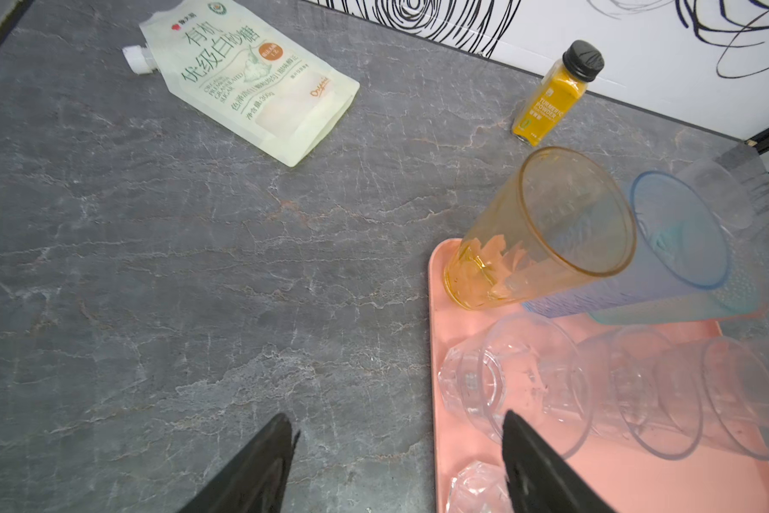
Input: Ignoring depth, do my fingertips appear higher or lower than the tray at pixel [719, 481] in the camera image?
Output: Higher
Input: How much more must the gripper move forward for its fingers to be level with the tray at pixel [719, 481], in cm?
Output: Roughly 10.6 cm
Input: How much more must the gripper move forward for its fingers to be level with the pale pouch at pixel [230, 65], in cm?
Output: Roughly 29.3 cm
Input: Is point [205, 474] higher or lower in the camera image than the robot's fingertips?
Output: Lower
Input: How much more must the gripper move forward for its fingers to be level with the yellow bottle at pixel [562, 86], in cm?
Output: Roughly 31.1 cm
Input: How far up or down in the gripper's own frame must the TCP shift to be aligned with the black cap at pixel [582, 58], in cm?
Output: 13.2 cm up
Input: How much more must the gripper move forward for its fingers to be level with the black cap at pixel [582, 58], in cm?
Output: Roughly 30.0 cm
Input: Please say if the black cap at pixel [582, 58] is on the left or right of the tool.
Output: Right
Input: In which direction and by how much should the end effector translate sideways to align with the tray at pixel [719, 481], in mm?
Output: 335 mm right
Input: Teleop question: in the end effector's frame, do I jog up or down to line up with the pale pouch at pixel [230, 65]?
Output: Up
